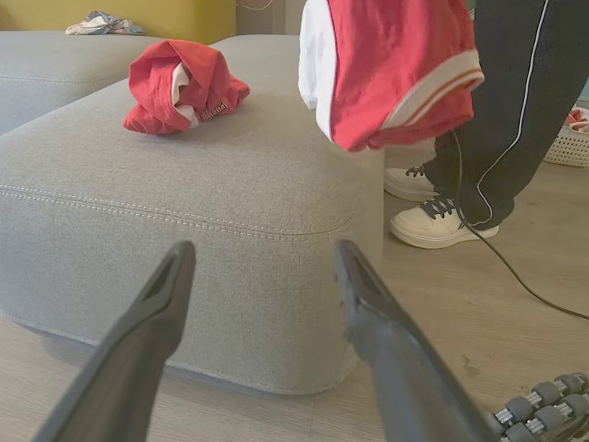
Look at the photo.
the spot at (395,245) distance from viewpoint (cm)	89.8
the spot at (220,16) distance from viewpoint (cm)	123.1
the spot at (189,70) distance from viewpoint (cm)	39.7
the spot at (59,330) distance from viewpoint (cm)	47.9
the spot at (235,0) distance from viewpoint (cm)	131.9
